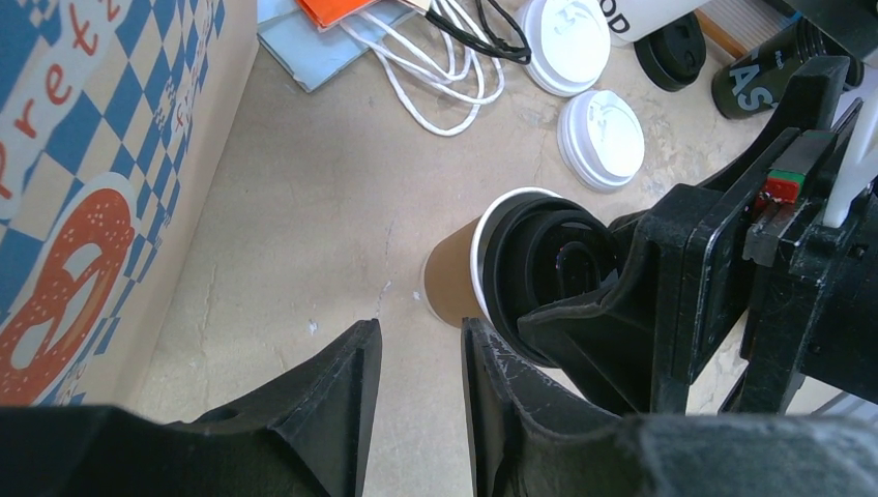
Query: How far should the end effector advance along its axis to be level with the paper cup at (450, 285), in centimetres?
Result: Roughly 7.7 centimetres.
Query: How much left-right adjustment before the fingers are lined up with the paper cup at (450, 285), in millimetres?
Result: 11 millimetres to the right.
